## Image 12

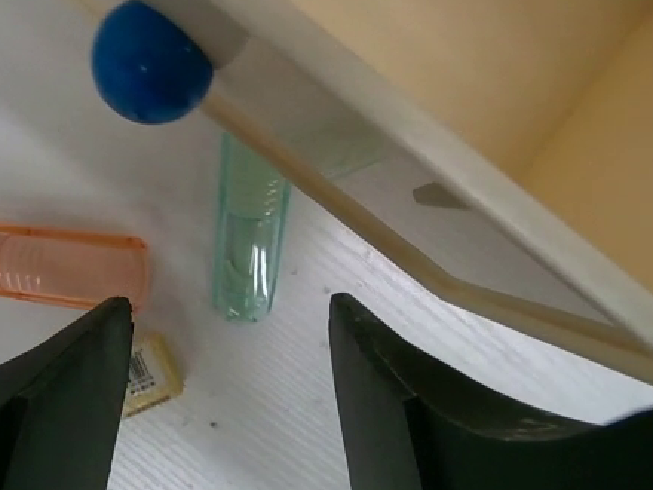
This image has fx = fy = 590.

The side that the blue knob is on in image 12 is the left.
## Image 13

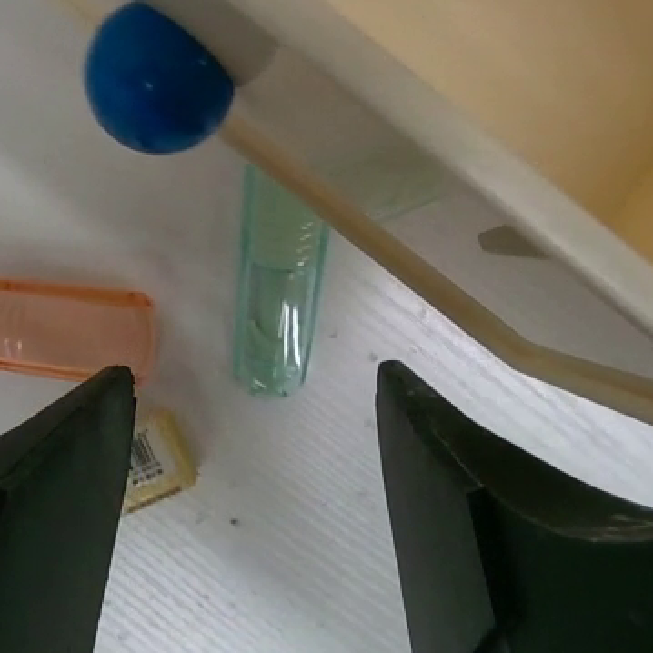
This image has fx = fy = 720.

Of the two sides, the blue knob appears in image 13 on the left.
